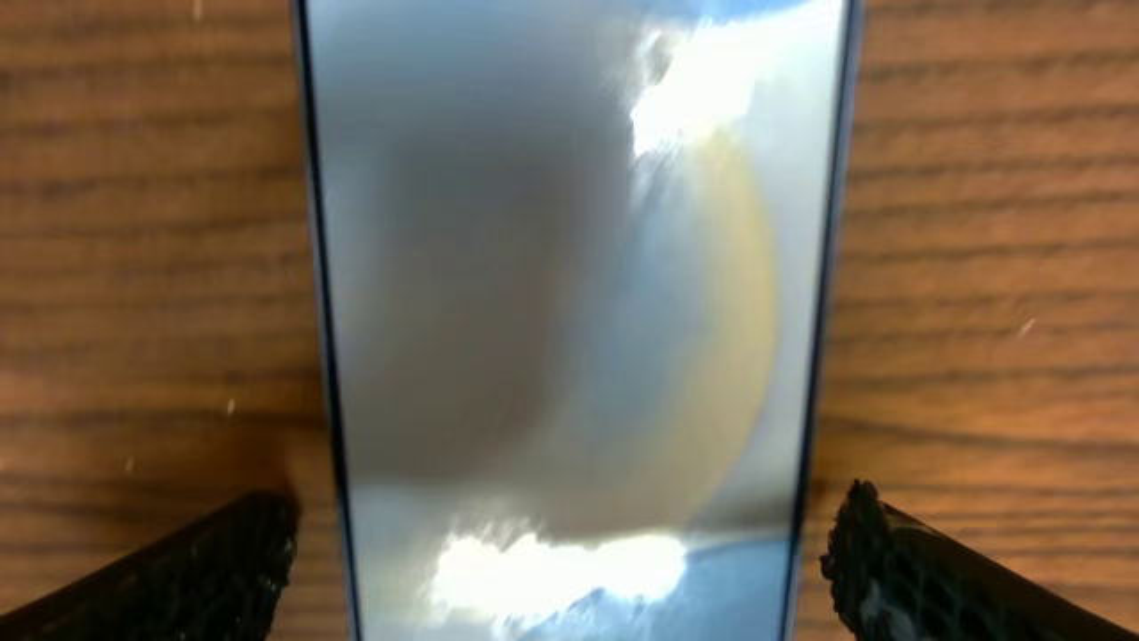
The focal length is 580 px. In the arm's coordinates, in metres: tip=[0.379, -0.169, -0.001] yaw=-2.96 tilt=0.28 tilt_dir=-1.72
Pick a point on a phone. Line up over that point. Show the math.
Phone: at (579, 152)
Spot straight below the gripper: (562, 509)
Offset right in the picture ≈ 0.002 m
Offset up in the picture ≈ 0.060 m
Picture right, in the arm's axes = (cos(yaw), sin(yaw)) = (cos(-2.96), sin(-2.96)) = (-0.984, -0.181)
Picture up, in the arm's axes = (-sin(yaw), cos(yaw)) = (0.181, -0.984)
Move = offset right * picture right + offset up * picture up = 0.002 * (-0.984, -0.181) + 0.060 * (0.181, -0.984) = (0.009, -0.059) m
Goal = tip + move = (0.379, -0.169) + (0.009, -0.059) = (0.388, -0.228) m
Distance to move = sqrt(0.009^2 + (-0.059)^2) = 0.060 m
Already lined up (within 0.02 m)? 0.060 >= 0.02, so no
